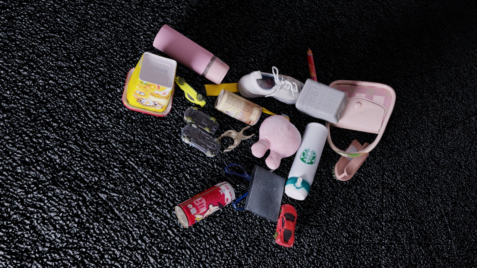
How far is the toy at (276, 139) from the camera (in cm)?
91.8
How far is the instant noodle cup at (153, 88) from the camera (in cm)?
79.0
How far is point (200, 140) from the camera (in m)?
0.825
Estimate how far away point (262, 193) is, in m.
0.853
